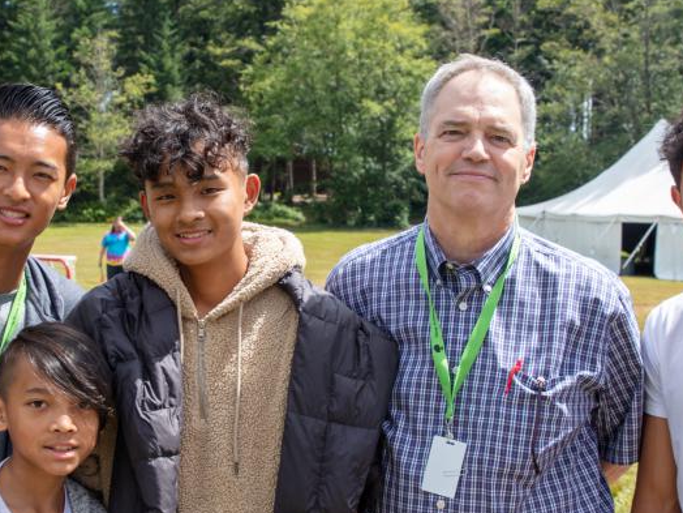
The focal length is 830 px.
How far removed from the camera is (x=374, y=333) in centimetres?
242

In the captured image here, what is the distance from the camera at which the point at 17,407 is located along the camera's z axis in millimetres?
2217

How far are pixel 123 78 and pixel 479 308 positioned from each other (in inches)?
1851

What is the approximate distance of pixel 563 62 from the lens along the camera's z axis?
41.0 meters

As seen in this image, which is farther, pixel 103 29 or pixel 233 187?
pixel 103 29

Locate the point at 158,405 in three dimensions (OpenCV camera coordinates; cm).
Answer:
(-48, 39, 217)

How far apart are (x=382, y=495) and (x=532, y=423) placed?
48 cm

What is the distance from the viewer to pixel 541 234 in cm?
2223

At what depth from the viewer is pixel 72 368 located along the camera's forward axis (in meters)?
2.16

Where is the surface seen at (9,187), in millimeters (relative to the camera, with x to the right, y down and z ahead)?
(-955, -199, 2411)

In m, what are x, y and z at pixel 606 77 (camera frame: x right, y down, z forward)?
(11.91, -8.01, 37.08)

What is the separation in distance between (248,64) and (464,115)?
4612 cm

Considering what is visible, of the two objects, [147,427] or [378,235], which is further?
[378,235]

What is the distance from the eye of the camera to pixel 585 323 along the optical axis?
2421mm

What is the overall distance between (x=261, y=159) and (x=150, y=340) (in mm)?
43073

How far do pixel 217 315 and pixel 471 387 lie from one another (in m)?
0.75

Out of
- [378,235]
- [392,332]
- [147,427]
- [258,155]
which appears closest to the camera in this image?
[147,427]

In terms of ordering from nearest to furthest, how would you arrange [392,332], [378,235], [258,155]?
[392,332] < [378,235] < [258,155]

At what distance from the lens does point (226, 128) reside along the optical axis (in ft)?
7.82

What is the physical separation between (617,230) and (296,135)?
22.8 m

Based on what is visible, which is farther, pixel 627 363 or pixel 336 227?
pixel 336 227

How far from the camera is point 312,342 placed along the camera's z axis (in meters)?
2.32

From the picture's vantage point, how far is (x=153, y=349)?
2241 mm
